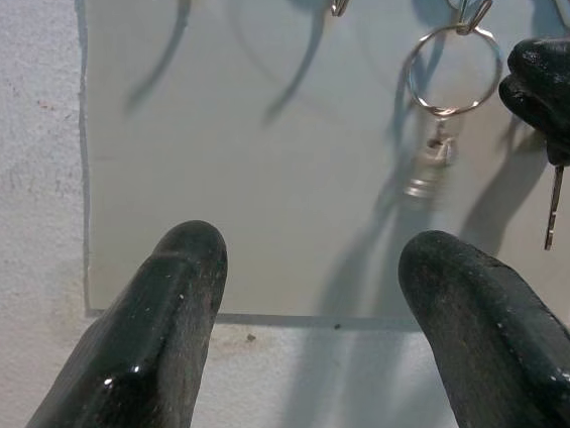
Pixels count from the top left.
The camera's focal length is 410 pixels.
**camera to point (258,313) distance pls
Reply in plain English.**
The camera sees point (258,313) at a depth of 25.4 cm.

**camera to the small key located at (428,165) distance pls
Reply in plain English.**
The camera sees the small key located at (428,165) at a depth of 22.7 cm.

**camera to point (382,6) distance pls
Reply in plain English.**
The camera sees point (382,6) at a depth of 20.0 cm.

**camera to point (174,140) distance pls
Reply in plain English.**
The camera sees point (174,140) at a depth of 21.1 cm.

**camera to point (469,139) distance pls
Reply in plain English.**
The camera sees point (469,139) at a depth of 22.4 cm.

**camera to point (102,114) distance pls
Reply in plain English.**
The camera sees point (102,114) at a depth of 20.5 cm.

